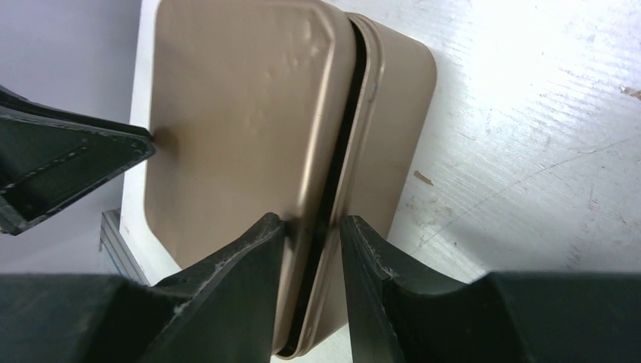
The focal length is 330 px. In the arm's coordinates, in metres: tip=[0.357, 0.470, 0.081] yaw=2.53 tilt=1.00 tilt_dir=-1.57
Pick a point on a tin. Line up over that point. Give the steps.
Tin: at (397, 106)
Spot straight below the gripper: (311, 221)
Error right in the picture ≈ 0.027 m
Error up in the picture ≈ 0.052 m
Picture right, in the arm's axes = (cos(yaw), sin(yaw)) = (cos(2.53), sin(2.53)) = (-0.819, 0.574)
Picture up, in the arm's axes = (-sin(yaw), cos(yaw)) = (-0.574, -0.819)
Move = error right · picture right + error up · picture up = 0.027 · (-0.819, 0.574) + 0.052 · (-0.574, -0.819) = (-0.052, -0.027) m
New position = tip + move = (0.357, 0.470) + (-0.052, -0.027) = (0.305, 0.443) m
Length of the move = √((-0.052)² + (-0.027)²) = 0.059 m
Lined up before moving (within 0.02 m)? 0.059 ≥ 0.02, so no
